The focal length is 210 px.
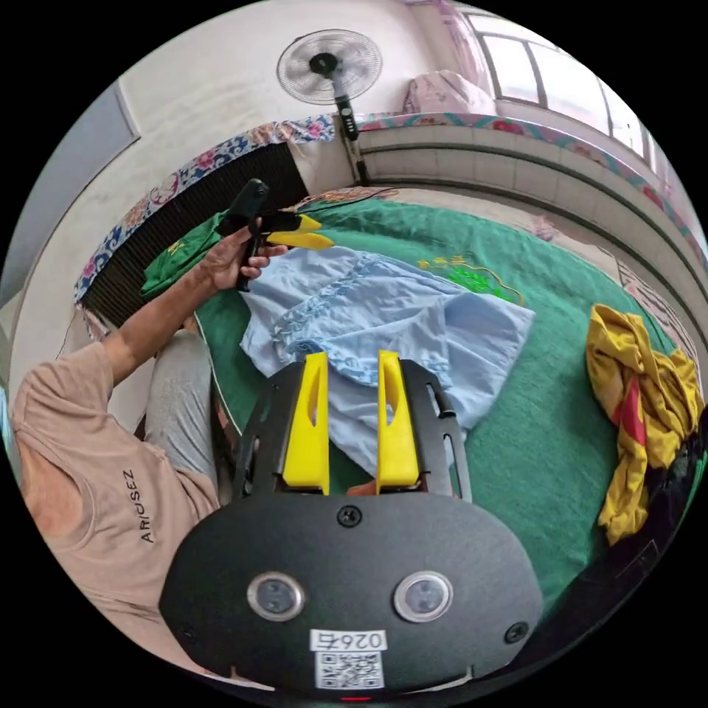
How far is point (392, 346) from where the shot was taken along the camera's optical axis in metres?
0.36

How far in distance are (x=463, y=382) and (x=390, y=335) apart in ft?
0.49

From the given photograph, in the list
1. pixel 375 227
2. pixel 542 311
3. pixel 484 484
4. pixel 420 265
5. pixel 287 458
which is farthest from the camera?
pixel 375 227

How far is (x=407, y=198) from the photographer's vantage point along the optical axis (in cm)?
76.4

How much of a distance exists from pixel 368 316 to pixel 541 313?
36.4cm

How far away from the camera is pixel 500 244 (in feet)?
1.42

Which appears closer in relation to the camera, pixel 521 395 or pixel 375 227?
pixel 521 395

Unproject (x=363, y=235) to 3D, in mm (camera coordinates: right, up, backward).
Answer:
(23, 442, -663)

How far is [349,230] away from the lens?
2.367 feet

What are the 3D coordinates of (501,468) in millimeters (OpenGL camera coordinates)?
(201, -150, -227)

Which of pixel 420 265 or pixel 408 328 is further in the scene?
pixel 420 265

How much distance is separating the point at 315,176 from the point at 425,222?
1246 mm

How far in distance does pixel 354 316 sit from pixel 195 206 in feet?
4.16

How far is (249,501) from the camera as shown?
0.05m

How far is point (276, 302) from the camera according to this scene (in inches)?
20.30

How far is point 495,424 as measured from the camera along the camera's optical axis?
0.861 ft

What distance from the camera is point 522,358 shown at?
0.29 metres

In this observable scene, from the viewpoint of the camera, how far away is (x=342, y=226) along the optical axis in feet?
2.47

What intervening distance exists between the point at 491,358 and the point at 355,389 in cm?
23.8

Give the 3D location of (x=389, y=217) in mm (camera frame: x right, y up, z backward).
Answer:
(116, 514, -646)

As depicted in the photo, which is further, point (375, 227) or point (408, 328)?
point (375, 227)

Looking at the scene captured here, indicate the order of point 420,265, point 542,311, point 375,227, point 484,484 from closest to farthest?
point 484,484 < point 542,311 < point 420,265 < point 375,227

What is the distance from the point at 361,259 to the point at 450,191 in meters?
1.24
